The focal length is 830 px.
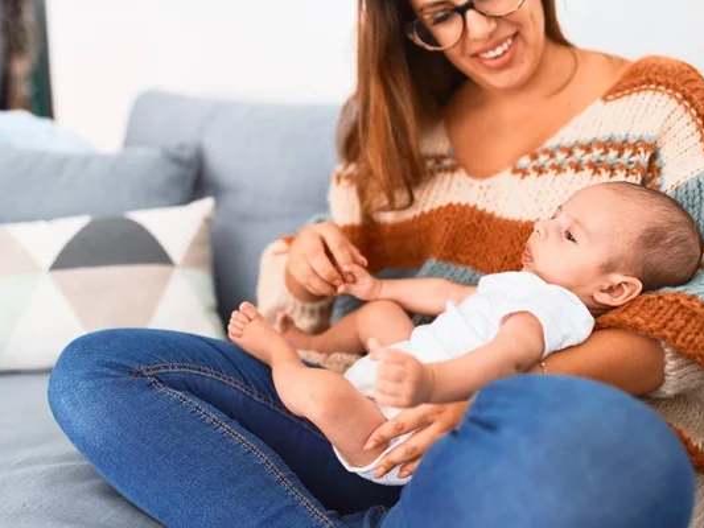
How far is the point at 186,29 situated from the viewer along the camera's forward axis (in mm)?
2370

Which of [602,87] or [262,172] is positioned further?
[262,172]

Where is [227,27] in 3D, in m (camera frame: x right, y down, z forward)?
(-0.34, -0.65, 2.28)

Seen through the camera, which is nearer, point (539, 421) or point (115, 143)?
point (539, 421)

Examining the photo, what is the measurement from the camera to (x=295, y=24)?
213cm

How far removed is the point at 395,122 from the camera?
148 centimetres

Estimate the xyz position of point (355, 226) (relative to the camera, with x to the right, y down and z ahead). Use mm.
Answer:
(7, -69, 1527)

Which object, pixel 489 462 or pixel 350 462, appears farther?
pixel 350 462

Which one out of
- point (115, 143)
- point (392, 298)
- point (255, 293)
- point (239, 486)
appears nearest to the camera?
point (239, 486)

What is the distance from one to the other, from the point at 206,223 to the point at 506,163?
2.24 ft

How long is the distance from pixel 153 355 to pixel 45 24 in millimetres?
2071

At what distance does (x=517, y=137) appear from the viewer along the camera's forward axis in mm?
1407

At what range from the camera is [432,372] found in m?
0.92

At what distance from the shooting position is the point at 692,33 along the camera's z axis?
1.61 meters

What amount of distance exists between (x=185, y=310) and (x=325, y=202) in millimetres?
377

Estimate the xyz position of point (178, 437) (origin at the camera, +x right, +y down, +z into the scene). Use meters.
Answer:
(-0.21, 0.22, 1.03)

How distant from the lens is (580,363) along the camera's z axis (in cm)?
100

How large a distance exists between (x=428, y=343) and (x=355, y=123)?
1.93ft

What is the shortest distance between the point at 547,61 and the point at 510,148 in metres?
0.16

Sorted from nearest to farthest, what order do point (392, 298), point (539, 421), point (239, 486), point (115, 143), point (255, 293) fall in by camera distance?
point (539, 421) < point (239, 486) < point (392, 298) < point (255, 293) < point (115, 143)

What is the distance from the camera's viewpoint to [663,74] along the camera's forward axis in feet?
4.04

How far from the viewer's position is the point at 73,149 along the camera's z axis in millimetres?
2087

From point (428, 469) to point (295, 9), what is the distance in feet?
5.19
